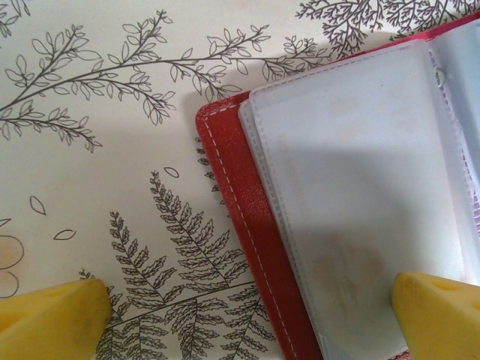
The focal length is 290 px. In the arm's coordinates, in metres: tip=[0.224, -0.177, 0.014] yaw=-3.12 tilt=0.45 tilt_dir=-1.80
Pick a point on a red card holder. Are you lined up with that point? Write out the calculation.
Red card holder: at (219, 127)
Going straight down, the gripper lands at: (246, 283)
Gap right in the image ≈ -0.008 m
Gap up in the image ≈ 0.050 m
Image right, in the arm's axes = (cos(yaw), sin(yaw)) = (cos(-3.12), sin(-3.12)) = (-1.000, -0.022)
Image up, in the arm's axes = (-sin(yaw), cos(yaw)) = (0.022, -1.000)
Move = gap right × image right + gap up × image up = -0.008 × (-1.000, -0.022) + 0.050 × (0.022, -1.000) = (0.009, -0.050) m
Target = tip + move = (0.224, -0.177) + (0.009, -0.050) = (0.233, -0.227) m
Length of the move = √(0.009² + (-0.050)²) = 0.051 m
Lined up (within 0.02 m)? 0.051 ≥ 0.02, so no
